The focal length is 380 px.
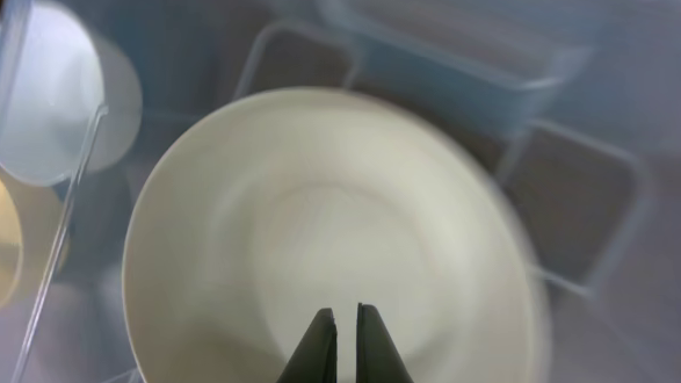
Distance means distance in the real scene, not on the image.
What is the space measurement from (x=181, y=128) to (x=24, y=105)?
0.133m

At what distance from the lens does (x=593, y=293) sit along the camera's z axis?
0.685ft

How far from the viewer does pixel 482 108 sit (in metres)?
0.220

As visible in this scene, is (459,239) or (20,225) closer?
(459,239)

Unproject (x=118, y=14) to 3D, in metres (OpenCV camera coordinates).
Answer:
(-0.174, -0.139, 0.291)

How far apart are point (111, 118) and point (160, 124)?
0.048 m

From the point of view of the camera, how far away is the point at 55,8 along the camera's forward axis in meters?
0.249

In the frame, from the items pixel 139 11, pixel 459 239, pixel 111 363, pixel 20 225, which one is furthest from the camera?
pixel 111 363

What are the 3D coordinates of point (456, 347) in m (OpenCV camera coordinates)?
(0.060, 0.081, 0.195)

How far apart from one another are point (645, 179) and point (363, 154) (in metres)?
0.150

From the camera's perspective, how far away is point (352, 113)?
0.630 feet

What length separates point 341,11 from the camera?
24.1 centimetres

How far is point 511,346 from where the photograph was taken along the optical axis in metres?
0.174

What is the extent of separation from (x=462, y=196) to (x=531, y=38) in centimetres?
10.4

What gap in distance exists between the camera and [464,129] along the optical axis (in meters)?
0.223

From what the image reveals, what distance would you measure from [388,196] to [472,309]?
2.83 inches

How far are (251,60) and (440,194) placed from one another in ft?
0.529

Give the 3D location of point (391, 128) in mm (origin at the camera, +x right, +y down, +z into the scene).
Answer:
(26, -32, 189)

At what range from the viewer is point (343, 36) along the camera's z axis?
24.1 cm

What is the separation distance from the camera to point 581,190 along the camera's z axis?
0.208m

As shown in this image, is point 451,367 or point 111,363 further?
point 111,363

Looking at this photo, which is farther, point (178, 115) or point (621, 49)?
point (178, 115)

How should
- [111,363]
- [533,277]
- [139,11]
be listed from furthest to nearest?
[111,363], [139,11], [533,277]
